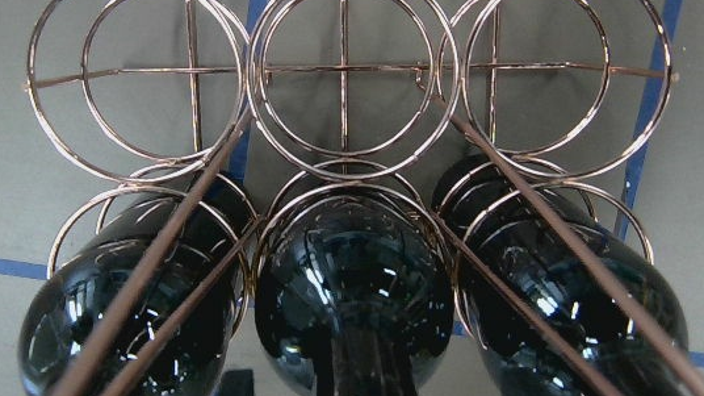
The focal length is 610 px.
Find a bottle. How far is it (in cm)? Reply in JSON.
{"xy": [352, 297], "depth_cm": 18.3}
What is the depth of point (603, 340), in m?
0.191
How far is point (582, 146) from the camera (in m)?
0.362
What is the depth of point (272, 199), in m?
0.365
